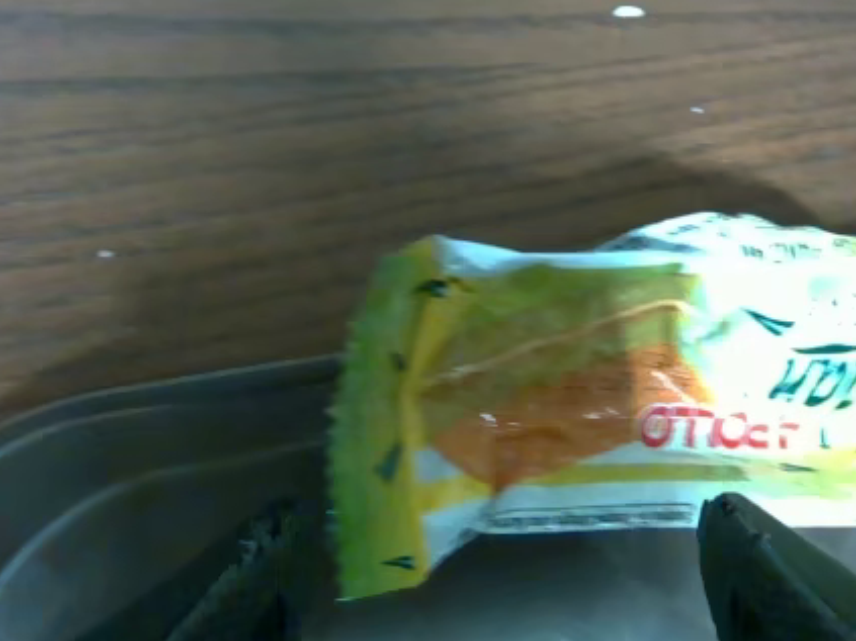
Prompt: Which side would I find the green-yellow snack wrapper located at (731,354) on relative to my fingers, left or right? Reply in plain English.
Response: Compared with the jaws, the green-yellow snack wrapper located at (731,354) is off to the right.

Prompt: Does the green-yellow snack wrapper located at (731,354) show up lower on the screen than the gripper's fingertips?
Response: No.

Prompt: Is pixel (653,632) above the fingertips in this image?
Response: No.

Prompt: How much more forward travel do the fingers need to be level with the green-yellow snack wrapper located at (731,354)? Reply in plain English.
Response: In the gripper's forward direction, the gap from the tips to the green-yellow snack wrapper located at (731,354) measures 25 mm.

